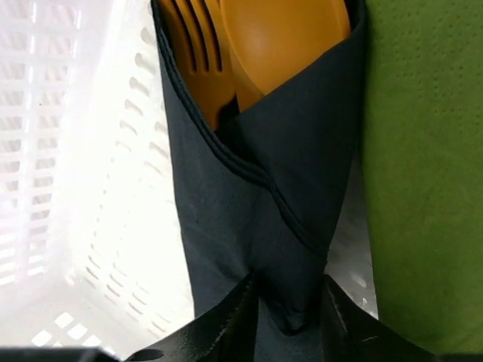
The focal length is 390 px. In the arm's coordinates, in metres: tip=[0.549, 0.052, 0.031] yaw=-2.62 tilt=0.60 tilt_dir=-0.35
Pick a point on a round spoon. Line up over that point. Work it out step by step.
Round spoon: at (278, 32)
Spot straight below the gripper: (289, 279)
Error right in the image ≈ 0.005 m (as if seen from straight overhead; perspective puts the point's pixel left of the landing spot)
Error up in the image ≈ 0.083 m
Image right, in the arm's axes = (cos(yaw), sin(yaw)) = (cos(-2.62), sin(-2.62)) = (-0.867, -0.498)
Image up, in the arm's axes = (-sin(yaw), cos(yaw)) = (0.498, -0.867)
Move = error right × image right + error up × image up = 0.005 × (-0.867, -0.498) + 0.083 × (0.498, -0.867) = (0.037, -0.074) m
New position = tip + move = (0.549, 0.052) + (0.037, -0.074) = (0.586, -0.022) m
Distance to move = √(0.037² + (-0.074)²) = 0.083 m
Lined up to begin with (within 0.02 m)? 0.083 ≥ 0.02, so no
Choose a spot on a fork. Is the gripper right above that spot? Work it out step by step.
Fork: at (192, 13)
Spot straight below the gripper: (289, 279)
Error right in the image ≈ -0.021 m
Error up in the image ≈ 0.089 m
Image right, in the arm's axes = (cos(yaw), sin(yaw)) = (cos(-2.62), sin(-2.62)) = (-0.867, -0.498)
Image up, in the arm's axes = (-sin(yaw), cos(yaw)) = (0.498, -0.867)
Move = error right × image right + error up × image up = -0.021 × (-0.867, -0.498) + 0.089 × (0.498, -0.867) = (0.063, -0.067) m
New position = tip + move = (0.549, 0.052) + (0.063, -0.067) = (0.612, -0.015) m
Distance to move = √(0.063² + (-0.067)²) = 0.092 m
Lined up (within 0.02 m)? 0.092 ≥ 0.02, so no
